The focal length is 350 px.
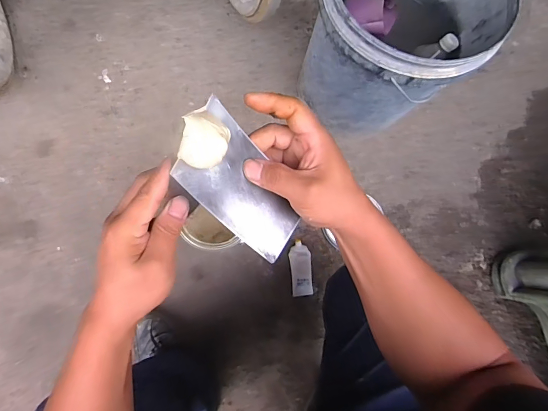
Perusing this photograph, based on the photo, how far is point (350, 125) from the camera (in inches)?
32.98

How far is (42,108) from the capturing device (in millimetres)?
846

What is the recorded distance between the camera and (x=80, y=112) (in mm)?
839

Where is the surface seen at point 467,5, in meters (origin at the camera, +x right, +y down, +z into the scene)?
(0.362, -0.382, 0.689)

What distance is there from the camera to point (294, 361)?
2.743 ft

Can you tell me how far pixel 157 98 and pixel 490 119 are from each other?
2.888ft

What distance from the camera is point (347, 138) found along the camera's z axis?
0.881 metres

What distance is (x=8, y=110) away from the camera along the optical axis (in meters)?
0.836

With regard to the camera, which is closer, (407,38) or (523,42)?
(407,38)

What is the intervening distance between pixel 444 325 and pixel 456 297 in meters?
0.037

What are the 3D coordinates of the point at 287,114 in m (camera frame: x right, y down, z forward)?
(0.010, -0.076, 0.293)

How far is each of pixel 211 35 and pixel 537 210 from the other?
3.126 ft

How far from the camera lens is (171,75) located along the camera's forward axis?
859 millimetres

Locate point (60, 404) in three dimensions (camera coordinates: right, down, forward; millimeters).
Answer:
(-171, 158, 275)

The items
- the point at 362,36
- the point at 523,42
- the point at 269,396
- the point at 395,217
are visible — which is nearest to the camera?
the point at 362,36

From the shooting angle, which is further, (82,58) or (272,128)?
(82,58)

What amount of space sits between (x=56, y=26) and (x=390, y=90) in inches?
35.03

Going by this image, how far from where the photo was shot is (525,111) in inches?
40.00

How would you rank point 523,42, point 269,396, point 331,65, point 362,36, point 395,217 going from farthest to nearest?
1. point 523,42
2. point 395,217
3. point 269,396
4. point 331,65
5. point 362,36

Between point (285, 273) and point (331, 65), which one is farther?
point (285, 273)

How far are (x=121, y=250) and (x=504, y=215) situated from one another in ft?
3.203

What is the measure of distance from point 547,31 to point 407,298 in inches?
44.49

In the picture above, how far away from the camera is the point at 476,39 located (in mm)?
671
